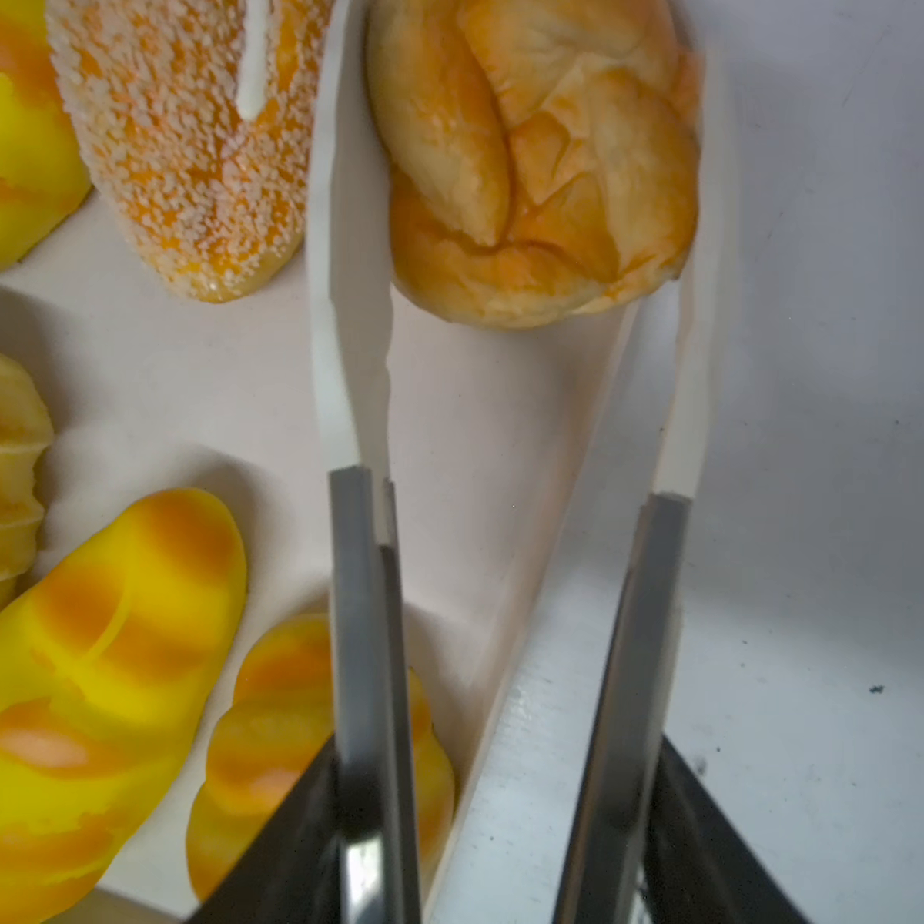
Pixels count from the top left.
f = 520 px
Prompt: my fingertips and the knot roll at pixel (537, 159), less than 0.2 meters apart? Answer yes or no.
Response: Yes.

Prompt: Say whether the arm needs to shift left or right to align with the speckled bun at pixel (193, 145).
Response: Left.

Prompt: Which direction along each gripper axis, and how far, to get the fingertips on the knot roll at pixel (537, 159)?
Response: 0.009 meters right, 0.092 meters up and 0.057 meters forward.

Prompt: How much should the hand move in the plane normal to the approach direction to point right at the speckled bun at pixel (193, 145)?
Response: 0.067 meters left and 0.095 meters up.

